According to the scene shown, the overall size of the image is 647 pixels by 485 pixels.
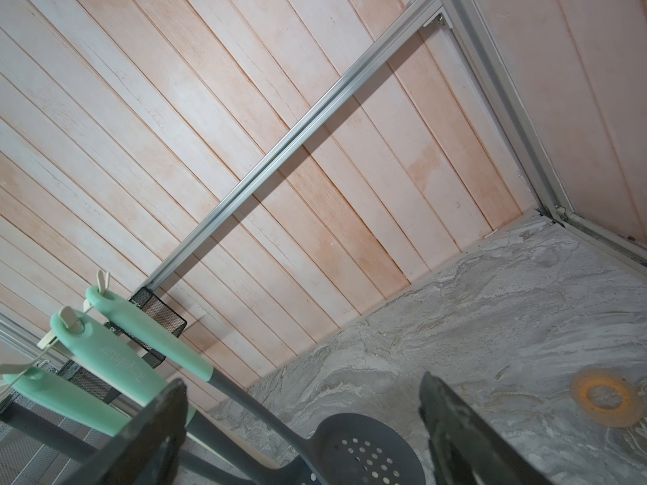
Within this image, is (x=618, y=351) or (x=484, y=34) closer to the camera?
(x=618, y=351)

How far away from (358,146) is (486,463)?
489 millimetres

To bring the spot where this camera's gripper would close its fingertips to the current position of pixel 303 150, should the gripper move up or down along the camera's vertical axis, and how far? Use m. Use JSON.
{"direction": "up", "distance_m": 0.213}

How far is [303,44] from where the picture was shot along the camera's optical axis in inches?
17.27

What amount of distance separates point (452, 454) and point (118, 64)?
26.22 inches

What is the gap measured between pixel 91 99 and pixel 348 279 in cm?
62.0

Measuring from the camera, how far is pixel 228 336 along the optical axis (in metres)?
0.74

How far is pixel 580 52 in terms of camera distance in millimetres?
305

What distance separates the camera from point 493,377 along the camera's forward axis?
0.38 m

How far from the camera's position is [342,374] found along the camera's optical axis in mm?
569

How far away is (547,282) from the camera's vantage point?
0.42 meters

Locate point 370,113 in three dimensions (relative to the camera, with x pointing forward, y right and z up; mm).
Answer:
(481, 81, 213)

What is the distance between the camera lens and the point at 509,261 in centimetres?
48.2

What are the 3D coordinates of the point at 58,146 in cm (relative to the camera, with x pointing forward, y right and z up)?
(52.6, -55.1, 18.6)

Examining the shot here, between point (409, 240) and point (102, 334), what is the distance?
0.53 m

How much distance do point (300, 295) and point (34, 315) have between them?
769mm

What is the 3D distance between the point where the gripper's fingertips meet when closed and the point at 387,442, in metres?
0.25

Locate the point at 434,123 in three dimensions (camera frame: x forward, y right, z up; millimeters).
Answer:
(482, 190, 193)

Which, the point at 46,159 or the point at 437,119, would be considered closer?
the point at 437,119

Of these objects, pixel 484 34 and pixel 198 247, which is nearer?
pixel 484 34

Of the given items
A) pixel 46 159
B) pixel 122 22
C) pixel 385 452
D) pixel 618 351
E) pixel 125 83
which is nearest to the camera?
pixel 385 452

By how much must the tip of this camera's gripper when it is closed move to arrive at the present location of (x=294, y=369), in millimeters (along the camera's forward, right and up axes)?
(596, -72, -253)

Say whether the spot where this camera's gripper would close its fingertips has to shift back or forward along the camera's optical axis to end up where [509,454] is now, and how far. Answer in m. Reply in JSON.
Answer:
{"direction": "back", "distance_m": 0.030}

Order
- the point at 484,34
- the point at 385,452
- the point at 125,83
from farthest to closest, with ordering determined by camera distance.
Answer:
the point at 125,83
the point at 484,34
the point at 385,452

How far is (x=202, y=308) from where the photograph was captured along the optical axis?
0.70 m

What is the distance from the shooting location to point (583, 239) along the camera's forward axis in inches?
16.67

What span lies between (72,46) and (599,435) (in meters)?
0.90
